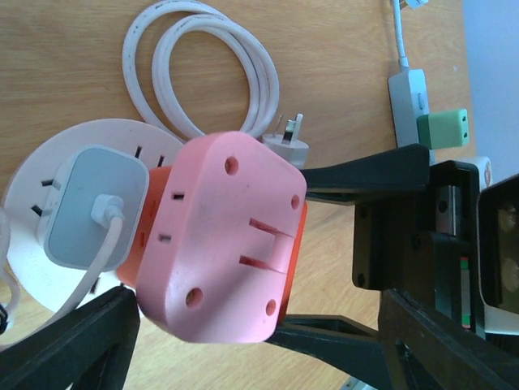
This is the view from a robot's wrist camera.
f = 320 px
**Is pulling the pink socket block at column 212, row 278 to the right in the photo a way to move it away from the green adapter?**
no

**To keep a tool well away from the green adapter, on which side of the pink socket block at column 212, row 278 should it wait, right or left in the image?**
left

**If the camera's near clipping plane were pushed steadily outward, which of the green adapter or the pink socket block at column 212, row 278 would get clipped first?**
the pink socket block

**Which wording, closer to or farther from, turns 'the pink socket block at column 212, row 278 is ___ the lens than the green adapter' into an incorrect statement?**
farther from

